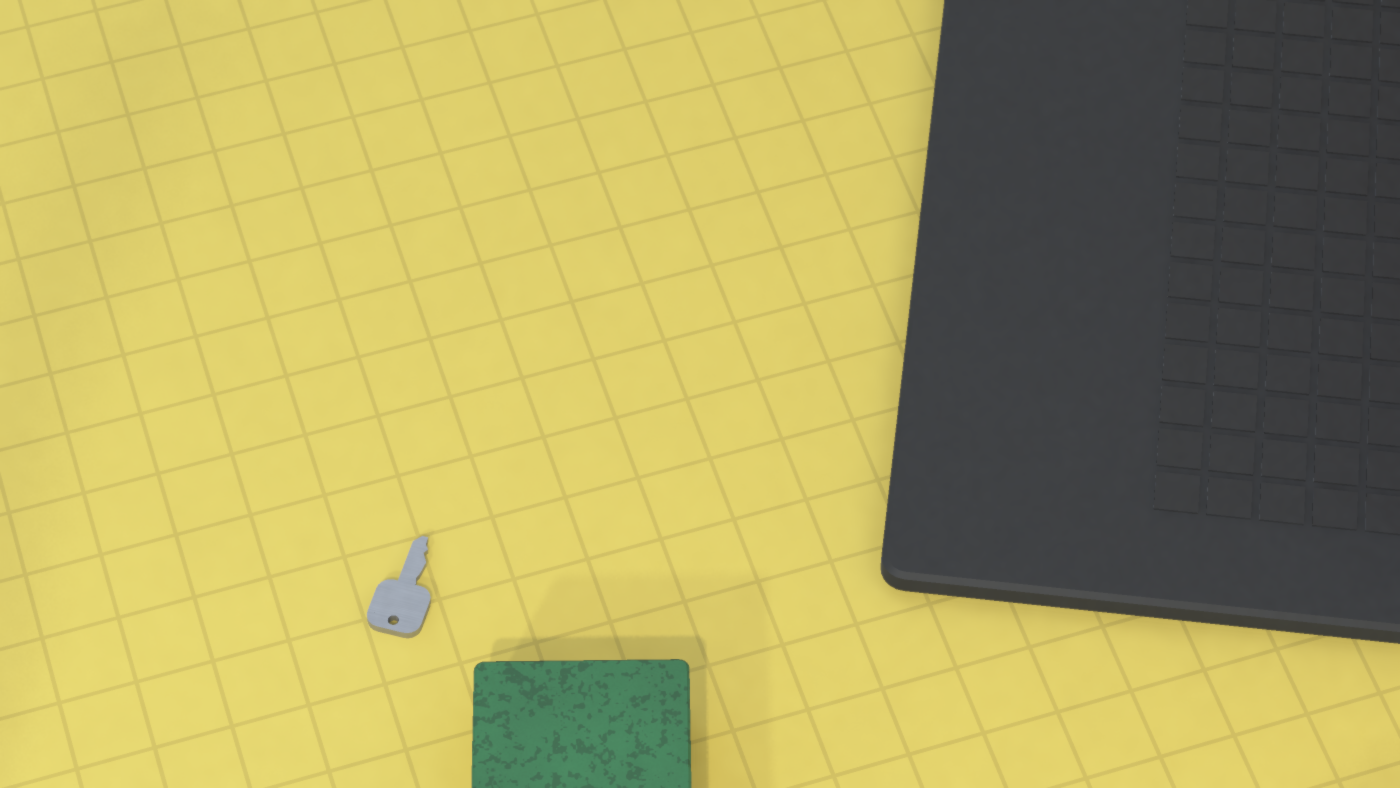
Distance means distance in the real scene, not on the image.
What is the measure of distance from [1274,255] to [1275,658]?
169 millimetres

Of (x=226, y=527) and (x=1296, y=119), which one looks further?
(x=1296, y=119)

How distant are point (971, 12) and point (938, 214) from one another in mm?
101

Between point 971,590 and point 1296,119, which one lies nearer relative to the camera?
point 971,590

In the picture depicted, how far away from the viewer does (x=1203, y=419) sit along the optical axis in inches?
55.73

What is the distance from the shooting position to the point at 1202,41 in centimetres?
151.6

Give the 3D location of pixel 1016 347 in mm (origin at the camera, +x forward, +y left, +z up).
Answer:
(1434, -117, 17)

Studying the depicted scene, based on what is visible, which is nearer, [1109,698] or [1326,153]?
[1109,698]

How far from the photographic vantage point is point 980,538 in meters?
1.387

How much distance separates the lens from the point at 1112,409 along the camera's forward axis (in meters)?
1.419

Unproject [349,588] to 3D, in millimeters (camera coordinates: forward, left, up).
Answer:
(1388, 126, -70)

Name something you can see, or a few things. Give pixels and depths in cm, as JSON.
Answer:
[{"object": "key", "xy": [402, 597], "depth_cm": 138.2}]

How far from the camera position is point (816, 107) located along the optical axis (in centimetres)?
151.3

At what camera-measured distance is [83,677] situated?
1.367m

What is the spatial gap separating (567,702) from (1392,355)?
0.343 meters

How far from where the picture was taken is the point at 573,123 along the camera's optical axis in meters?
1.508

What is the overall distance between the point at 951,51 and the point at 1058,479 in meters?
0.202

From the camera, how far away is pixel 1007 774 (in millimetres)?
1347
